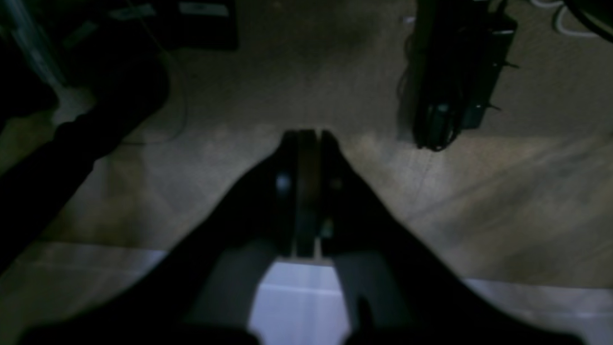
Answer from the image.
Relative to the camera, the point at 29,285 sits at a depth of 105.0cm.
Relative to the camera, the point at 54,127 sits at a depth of 79.7cm.
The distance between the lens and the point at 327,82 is 64.1cm.
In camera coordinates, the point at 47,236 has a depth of 116.9cm.
